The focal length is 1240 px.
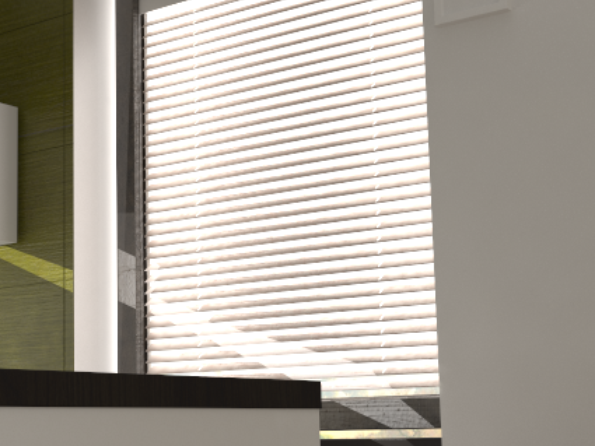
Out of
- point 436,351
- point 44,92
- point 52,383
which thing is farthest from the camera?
point 44,92

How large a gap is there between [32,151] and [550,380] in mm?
1862

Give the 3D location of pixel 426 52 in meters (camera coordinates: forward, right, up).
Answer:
(2.95, 0.30, 0.40)

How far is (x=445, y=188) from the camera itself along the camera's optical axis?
2879 millimetres

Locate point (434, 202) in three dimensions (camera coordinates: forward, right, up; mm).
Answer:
(2891, 314, 48)

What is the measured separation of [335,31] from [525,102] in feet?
2.74

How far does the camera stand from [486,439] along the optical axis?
275 centimetres

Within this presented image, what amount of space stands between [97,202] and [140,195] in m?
0.14

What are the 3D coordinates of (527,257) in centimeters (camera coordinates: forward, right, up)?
(275, 50, -8)

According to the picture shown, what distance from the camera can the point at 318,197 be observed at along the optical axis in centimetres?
343

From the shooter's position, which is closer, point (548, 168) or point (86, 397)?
point (86, 397)

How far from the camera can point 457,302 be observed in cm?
283

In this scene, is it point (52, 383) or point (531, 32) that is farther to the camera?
point (531, 32)

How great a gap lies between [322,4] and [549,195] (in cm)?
1063

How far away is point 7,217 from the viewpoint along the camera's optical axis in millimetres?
3767

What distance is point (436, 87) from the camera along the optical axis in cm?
293

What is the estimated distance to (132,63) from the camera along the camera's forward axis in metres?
3.84

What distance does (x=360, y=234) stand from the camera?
12.8 metres

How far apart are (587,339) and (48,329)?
1.71 m

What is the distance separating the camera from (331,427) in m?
3.28

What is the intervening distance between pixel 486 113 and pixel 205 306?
1154mm

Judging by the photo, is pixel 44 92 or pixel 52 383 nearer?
pixel 52 383

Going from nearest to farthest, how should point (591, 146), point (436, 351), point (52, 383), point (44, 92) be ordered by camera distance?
1. point (52, 383)
2. point (591, 146)
3. point (436, 351)
4. point (44, 92)
